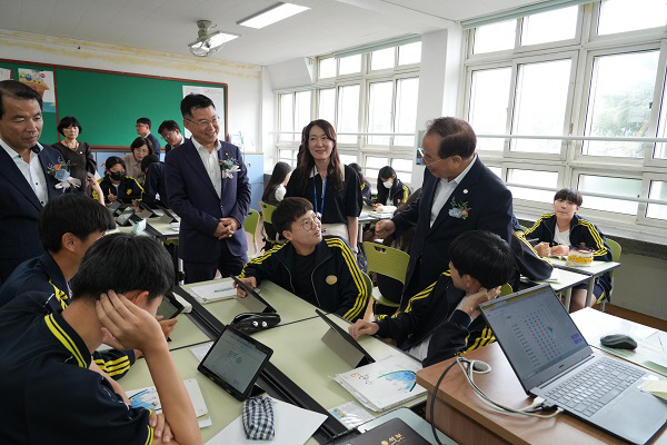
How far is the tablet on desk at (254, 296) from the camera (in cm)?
177.7
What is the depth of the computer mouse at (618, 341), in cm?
137.4
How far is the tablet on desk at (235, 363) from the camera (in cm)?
121.8
